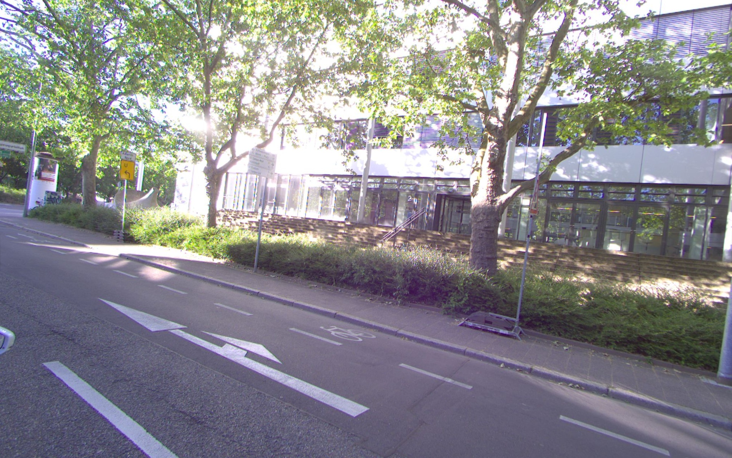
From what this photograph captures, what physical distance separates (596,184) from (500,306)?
45.9 ft

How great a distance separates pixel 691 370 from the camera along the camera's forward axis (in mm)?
6123

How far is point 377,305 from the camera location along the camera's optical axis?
28.3 ft

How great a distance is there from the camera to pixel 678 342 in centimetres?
644

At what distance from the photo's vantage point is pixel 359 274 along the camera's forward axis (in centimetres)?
939

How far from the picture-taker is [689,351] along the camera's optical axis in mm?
6289

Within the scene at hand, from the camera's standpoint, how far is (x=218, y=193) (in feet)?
46.6

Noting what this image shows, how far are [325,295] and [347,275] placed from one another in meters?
0.92

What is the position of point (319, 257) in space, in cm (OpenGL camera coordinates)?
(-141, -49, -1093)

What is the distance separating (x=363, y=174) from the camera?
2045 centimetres

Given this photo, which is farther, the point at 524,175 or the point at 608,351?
the point at 524,175

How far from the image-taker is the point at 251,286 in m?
9.40

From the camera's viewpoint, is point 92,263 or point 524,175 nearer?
point 92,263

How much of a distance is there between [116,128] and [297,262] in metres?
15.7

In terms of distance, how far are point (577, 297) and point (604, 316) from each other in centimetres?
66

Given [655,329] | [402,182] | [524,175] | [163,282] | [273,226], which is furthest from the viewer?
[402,182]

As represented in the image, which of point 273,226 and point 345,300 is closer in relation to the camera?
point 345,300

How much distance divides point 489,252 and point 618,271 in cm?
732

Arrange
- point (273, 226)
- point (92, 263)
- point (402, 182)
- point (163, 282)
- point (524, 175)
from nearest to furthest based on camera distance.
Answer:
point (163, 282) → point (92, 263) → point (524, 175) → point (273, 226) → point (402, 182)

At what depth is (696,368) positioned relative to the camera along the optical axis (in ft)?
20.2

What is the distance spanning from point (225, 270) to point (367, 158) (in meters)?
11.4

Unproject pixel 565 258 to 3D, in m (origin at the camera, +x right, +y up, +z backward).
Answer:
(7.41, -0.70, -14.09)

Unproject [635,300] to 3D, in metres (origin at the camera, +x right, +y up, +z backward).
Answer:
(5.63, -1.24, -7.89)
